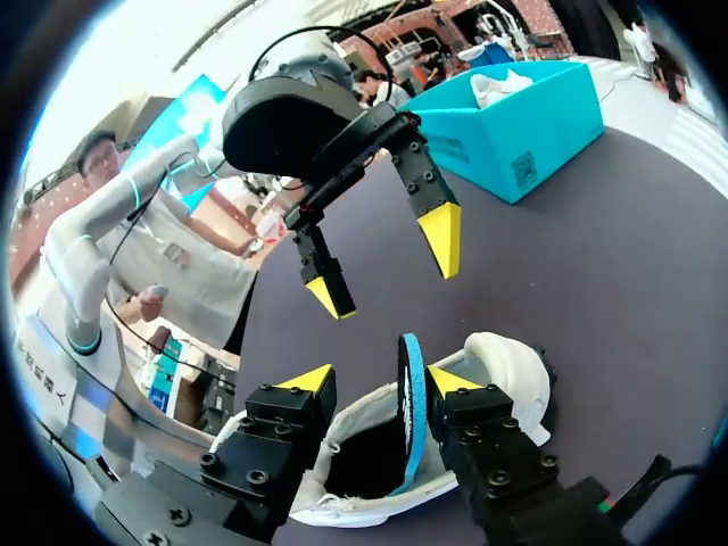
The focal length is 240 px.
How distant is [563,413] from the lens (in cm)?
12.8

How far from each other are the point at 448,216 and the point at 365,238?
0.360 meters

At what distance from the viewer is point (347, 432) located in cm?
13.0

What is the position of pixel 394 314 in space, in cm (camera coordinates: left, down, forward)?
(-1.9, 4.5, 30.6)

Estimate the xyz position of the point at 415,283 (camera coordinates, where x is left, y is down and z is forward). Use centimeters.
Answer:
(-4.8, 0.5, 31.6)

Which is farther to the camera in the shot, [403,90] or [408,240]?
[403,90]

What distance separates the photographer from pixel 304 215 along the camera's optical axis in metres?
0.183

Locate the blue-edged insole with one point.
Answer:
[408,414]

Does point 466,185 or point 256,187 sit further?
point 256,187

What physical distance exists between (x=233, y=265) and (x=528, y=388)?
2.876 feet

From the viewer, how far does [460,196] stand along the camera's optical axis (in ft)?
1.209

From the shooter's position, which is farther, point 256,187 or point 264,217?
point 256,187

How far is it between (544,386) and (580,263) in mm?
170

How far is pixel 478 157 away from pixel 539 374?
293 mm

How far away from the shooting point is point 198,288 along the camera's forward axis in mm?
624

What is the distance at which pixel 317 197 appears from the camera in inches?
6.90

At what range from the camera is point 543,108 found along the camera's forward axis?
197 millimetres

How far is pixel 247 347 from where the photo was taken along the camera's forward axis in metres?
0.516
